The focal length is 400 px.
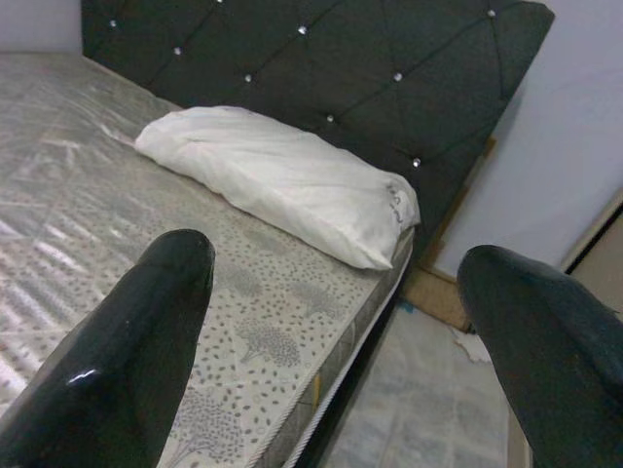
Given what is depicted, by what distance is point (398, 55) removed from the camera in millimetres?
1003

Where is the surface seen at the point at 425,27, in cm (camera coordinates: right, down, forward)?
(26.4, -50.4, 96.1)

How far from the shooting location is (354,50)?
104.0 centimetres

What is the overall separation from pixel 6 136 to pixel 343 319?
83.4 cm

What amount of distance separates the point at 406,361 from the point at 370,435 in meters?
0.308

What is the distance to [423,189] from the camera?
1.093 meters

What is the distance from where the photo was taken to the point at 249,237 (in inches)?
32.53

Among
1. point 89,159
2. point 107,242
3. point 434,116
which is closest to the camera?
point 107,242

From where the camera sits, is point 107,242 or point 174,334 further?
point 107,242

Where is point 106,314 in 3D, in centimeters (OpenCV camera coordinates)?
(-3.5, 1.3, 6.6)

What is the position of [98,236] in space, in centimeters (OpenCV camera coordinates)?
(-37.9, 0.2, 68.6)

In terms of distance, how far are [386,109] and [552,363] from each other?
1061 mm

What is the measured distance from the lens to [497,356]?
89mm

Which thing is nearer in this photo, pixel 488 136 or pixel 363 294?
pixel 363 294

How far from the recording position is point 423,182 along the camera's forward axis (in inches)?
42.77

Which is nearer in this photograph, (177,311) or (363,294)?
(177,311)

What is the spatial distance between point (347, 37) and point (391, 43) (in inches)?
4.78

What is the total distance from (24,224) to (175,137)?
36.4 cm

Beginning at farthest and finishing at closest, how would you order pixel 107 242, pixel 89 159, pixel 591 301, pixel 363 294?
pixel 89 159 → pixel 363 294 → pixel 107 242 → pixel 591 301

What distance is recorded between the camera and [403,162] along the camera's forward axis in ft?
3.573

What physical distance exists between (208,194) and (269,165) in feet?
0.560

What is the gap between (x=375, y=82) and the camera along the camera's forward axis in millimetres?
1047

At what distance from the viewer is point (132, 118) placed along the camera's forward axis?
115.4cm
